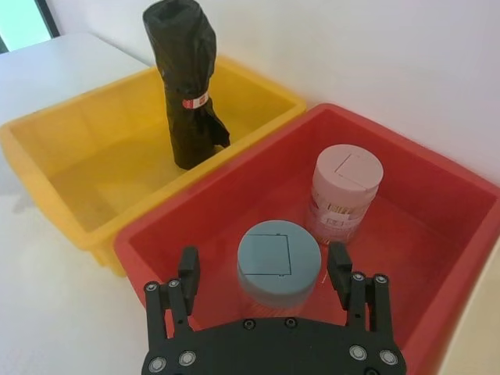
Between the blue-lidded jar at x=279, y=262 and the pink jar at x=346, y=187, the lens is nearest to the blue-lidded jar.
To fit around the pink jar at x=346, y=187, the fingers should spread 2 inches.
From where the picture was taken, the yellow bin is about 13 inches away.
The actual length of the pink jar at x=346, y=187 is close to 3 inches.
